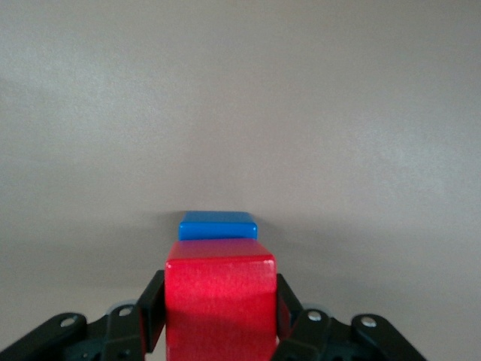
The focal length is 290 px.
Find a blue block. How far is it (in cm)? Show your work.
Location: (219, 224)
Edges: (179, 226), (257, 226)
Size in the image = 257 - 179 = 78 px
Actual size ≈ 4.9 cm
Depth = focal length × actual size / size in the image = 290 × 4.9 / 78 = 18.2 cm
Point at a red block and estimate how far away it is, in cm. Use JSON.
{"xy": [219, 301], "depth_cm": 13.5}
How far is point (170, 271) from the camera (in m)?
0.133
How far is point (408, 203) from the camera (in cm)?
24.4
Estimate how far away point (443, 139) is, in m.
0.244
